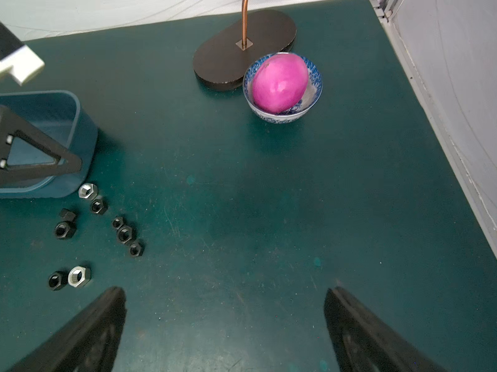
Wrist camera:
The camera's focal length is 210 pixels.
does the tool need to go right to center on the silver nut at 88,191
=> no
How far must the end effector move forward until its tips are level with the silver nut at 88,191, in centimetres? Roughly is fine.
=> Something like 24 cm.
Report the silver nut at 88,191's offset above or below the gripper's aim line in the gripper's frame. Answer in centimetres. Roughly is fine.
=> You'd move 8 cm down.
